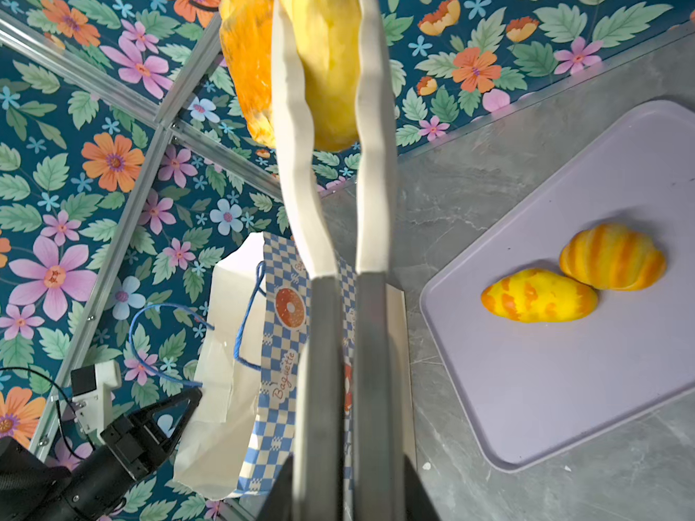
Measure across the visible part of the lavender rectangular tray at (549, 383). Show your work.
Actual span ≈ 28.1 cm
Edges: (577, 155), (687, 391)
Span in the image = √((687 - 577)² + (391 - 155)²) = 260 px
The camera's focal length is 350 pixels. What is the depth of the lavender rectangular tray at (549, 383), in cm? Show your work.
Distance = focal length × actual span / span in the image = 350 × 28.1 / 260 = 37.8 cm
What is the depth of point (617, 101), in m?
0.45
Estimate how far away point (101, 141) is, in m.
0.74
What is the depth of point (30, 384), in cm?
63.5
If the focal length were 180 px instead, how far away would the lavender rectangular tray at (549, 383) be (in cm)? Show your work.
Distance = focal length × actual span / span in the image = 180 × 28.1 / 260 = 19.5 cm
